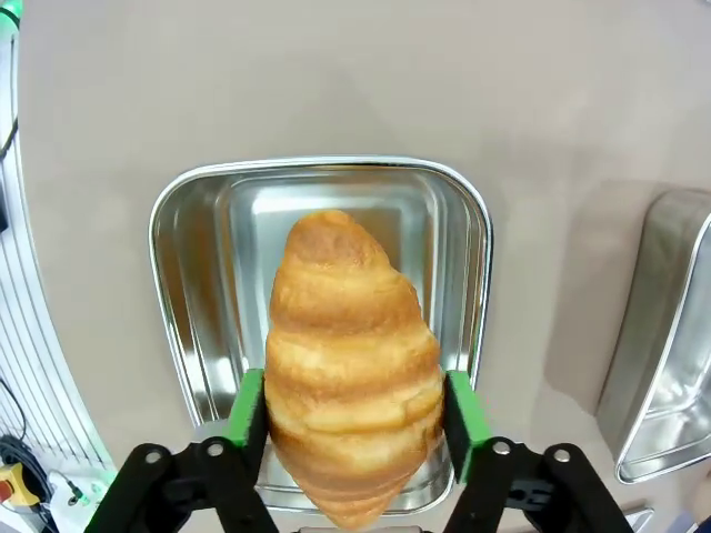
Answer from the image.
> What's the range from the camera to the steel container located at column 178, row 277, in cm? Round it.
approx. 16 centimetres
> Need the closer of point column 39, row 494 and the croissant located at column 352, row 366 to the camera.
the croissant located at column 352, row 366
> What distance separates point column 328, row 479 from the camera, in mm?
approx. 113 millimetres
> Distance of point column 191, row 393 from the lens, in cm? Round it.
approx. 17 centimetres
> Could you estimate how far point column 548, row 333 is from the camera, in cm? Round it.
approx. 21 centimetres
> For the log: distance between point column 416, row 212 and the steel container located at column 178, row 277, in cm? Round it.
approx. 11 centimetres
